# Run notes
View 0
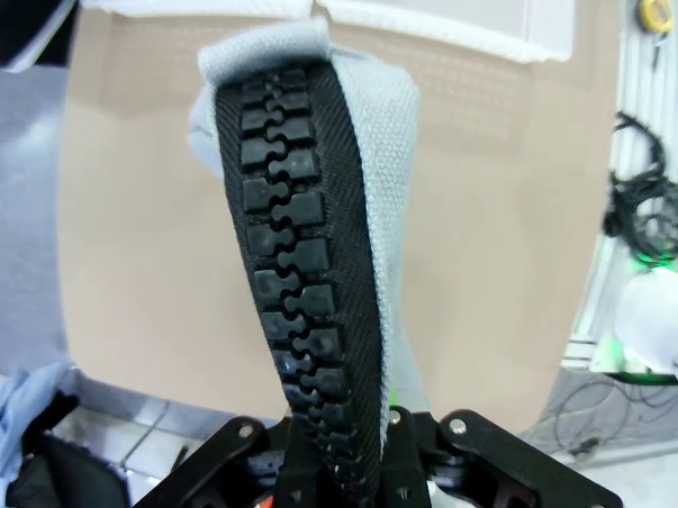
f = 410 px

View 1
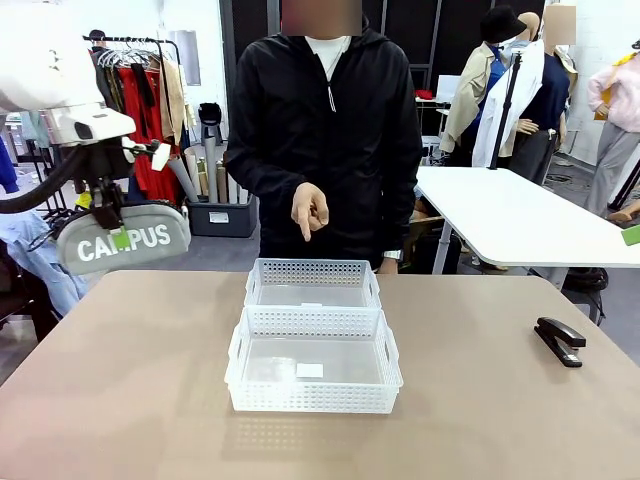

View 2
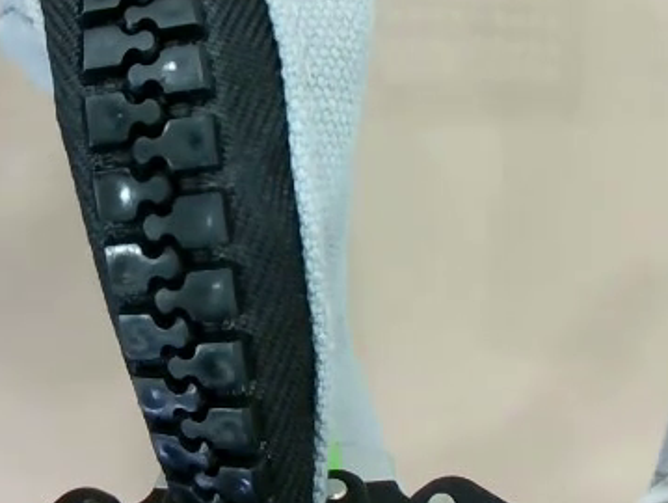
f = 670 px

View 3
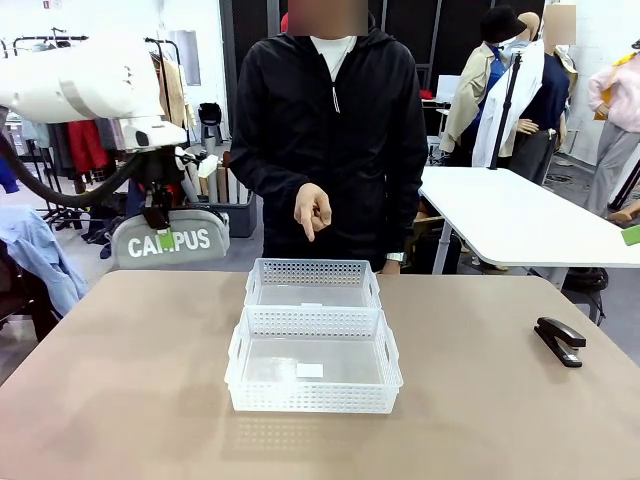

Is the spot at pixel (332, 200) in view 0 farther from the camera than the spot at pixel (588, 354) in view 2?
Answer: no
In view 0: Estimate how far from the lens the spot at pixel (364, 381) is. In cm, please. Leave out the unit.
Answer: 7.8
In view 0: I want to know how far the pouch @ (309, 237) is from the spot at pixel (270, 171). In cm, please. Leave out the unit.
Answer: 1.4
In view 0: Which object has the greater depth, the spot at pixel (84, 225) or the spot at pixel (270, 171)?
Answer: spot at pixel (84, 225)
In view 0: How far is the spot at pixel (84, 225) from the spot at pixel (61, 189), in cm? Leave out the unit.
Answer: 5.2
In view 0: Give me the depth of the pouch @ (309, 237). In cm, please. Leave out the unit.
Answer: 7.0
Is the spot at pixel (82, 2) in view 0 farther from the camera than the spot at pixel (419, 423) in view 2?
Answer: no
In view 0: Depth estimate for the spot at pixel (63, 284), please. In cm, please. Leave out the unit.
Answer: 40.6
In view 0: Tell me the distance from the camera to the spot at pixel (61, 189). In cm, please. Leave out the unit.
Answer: 37.7
